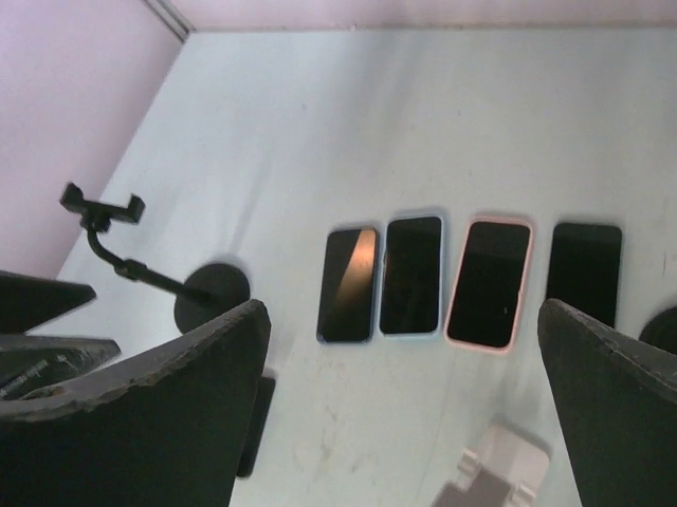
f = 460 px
sideways offset of the phone at column 485, row 303 from fingertips (mm; use signs: + is right): 88
jaw tips to the phone at column 485, row 303 forward along the gripper's pointing direction (mm): 190
